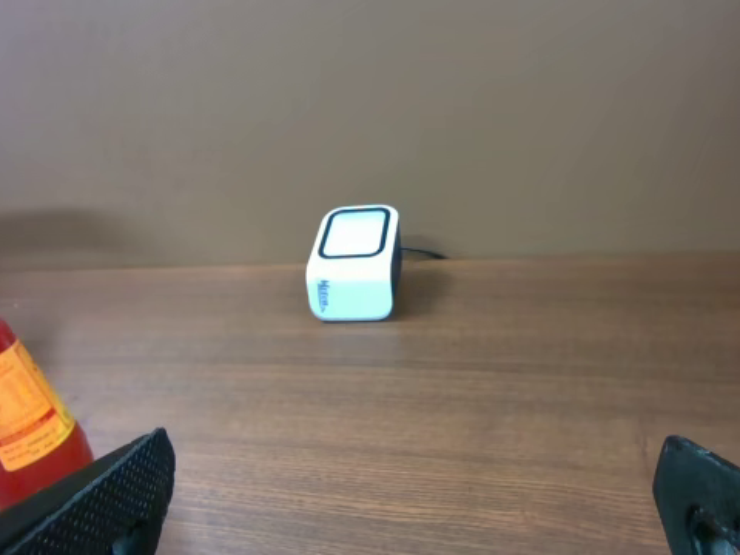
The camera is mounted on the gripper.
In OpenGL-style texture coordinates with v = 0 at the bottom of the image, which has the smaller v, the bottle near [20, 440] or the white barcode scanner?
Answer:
the bottle
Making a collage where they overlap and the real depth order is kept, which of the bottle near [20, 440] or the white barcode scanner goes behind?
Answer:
the white barcode scanner
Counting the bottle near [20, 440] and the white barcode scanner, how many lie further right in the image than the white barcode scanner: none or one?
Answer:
none
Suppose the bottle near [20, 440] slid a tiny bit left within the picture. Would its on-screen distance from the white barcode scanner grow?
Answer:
yes
